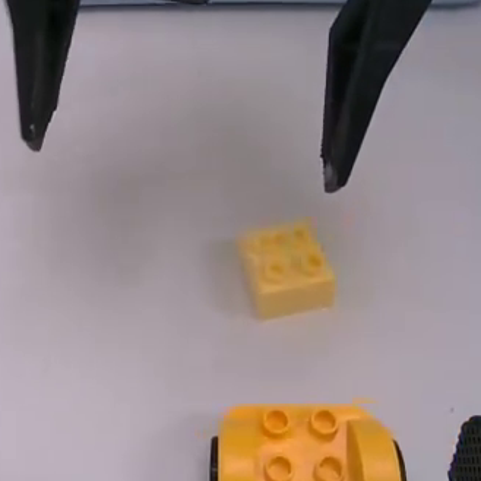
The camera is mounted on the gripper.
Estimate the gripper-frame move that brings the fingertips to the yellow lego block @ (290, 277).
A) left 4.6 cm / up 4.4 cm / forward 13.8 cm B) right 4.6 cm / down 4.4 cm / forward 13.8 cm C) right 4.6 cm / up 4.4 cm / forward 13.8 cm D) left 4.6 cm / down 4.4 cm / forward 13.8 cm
B) right 4.6 cm / down 4.4 cm / forward 13.8 cm
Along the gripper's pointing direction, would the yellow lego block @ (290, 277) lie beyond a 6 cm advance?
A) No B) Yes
B) Yes
